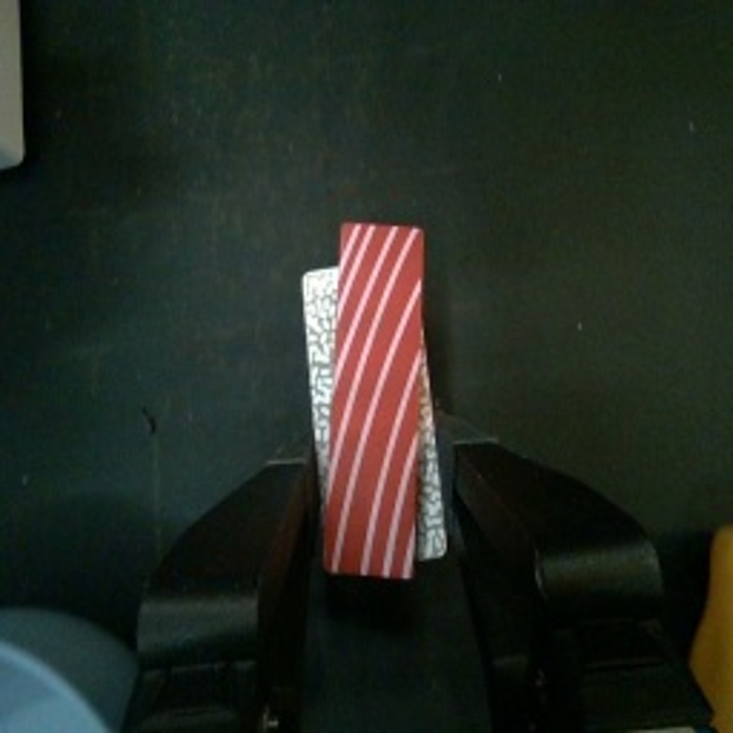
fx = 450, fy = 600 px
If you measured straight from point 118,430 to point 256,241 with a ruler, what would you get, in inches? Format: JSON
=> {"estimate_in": 2.9}
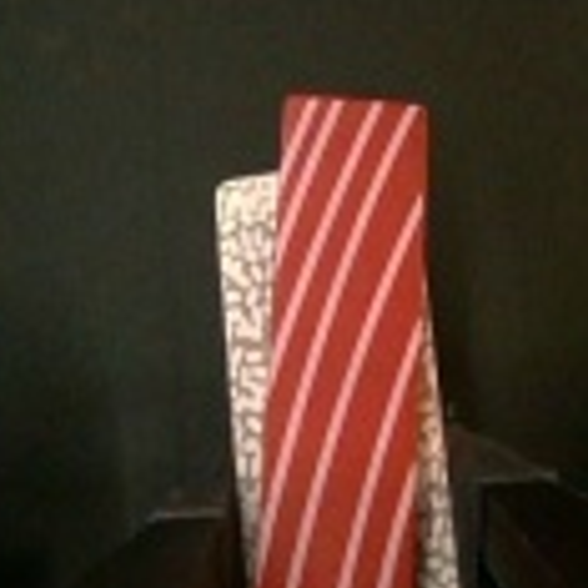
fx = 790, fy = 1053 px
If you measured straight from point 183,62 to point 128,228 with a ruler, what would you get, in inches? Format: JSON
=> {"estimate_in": 1.2}
